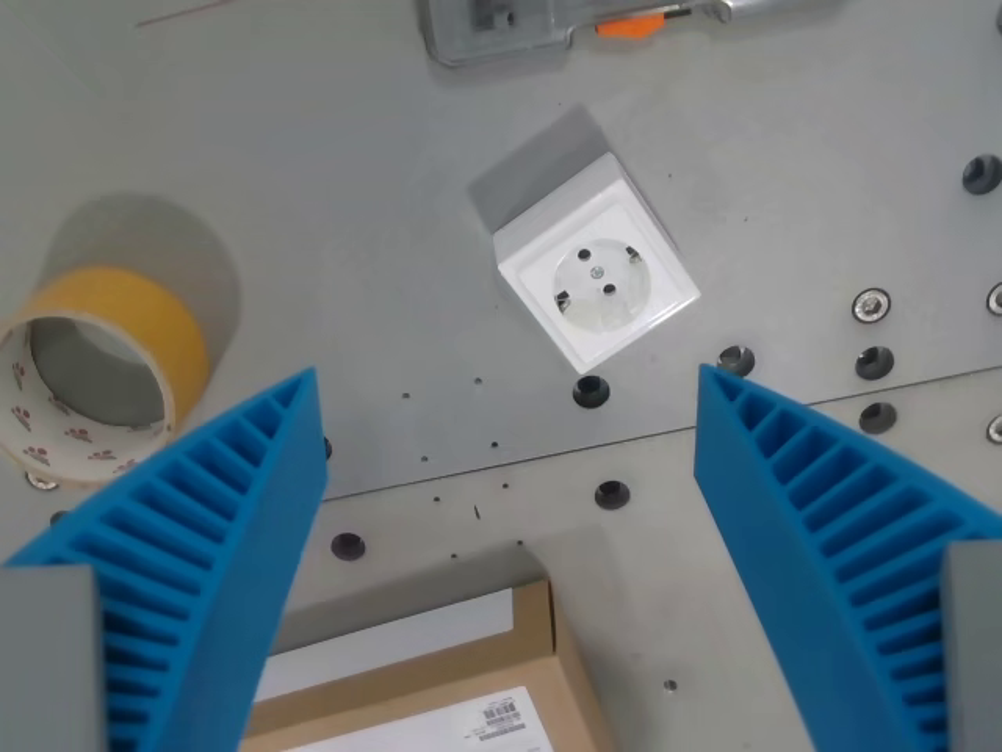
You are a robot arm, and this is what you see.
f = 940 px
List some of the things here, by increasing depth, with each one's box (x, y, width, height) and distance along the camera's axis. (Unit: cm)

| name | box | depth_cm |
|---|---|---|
| white power socket | [493, 154, 207, 219] | 39.7 |
| yellow tape roll | [0, 268, 210, 218] | 43.1 |
| metal screw | [852, 288, 39, 36] | 44.6 |
| cardboard box | [241, 581, 373, 171] | 45.3 |

